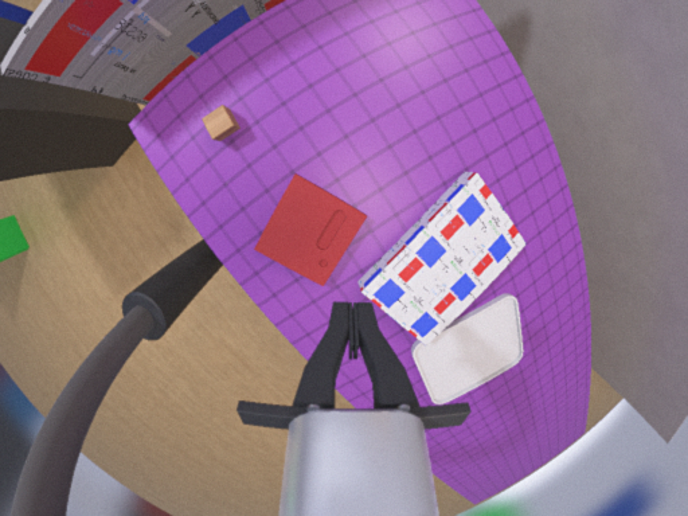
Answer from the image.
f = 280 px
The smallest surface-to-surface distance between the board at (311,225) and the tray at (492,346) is 183 mm.
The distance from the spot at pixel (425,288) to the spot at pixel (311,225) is 171 mm.
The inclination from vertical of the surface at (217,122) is 90°.
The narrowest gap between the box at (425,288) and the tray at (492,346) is 10 mm.
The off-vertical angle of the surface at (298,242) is 90°.
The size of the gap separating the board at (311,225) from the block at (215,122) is 95 mm.
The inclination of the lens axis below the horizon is 71°.
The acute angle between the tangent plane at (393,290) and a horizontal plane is 0°.
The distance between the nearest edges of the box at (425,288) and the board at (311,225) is 41 mm.
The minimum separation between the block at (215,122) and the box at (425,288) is 255 mm.
